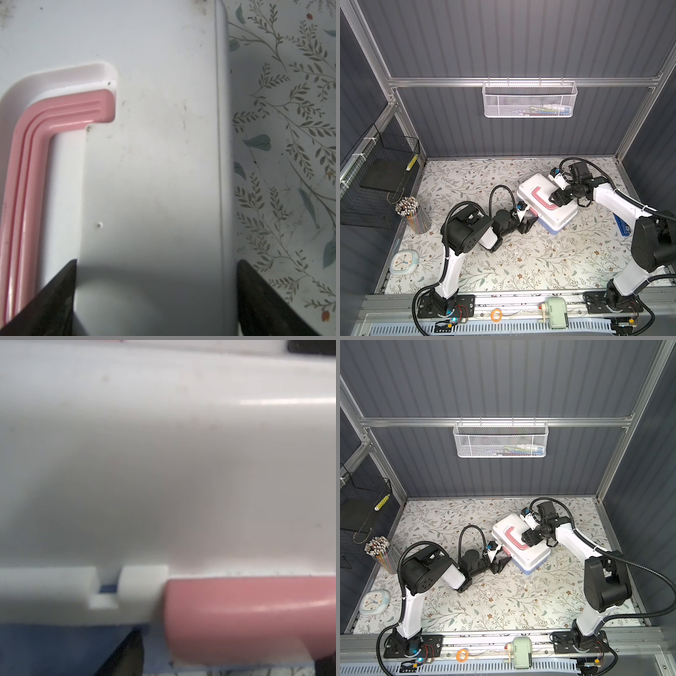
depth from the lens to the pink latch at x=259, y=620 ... 63 millimetres
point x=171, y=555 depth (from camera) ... 69 millimetres
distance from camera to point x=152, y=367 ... 53 millimetres
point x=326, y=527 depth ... 59 millimetres
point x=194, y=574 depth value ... 72 millimetres
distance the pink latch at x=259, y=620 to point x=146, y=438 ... 47 millimetres
